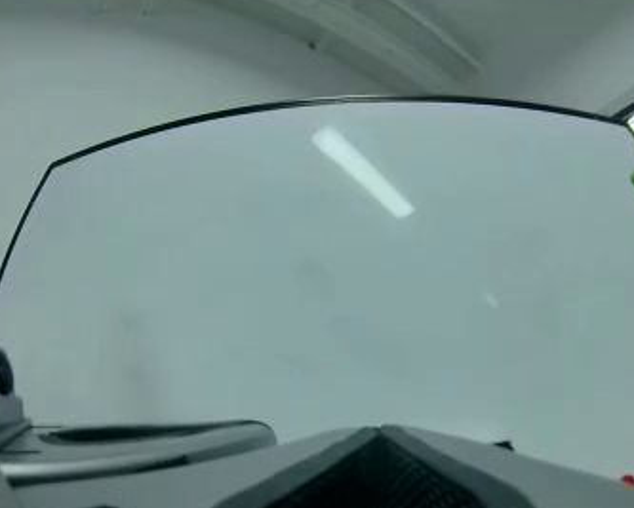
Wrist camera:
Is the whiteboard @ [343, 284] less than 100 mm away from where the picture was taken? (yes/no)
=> No.
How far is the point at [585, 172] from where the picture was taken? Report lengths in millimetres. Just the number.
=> 294
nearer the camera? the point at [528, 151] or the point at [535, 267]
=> point at [535, 267]
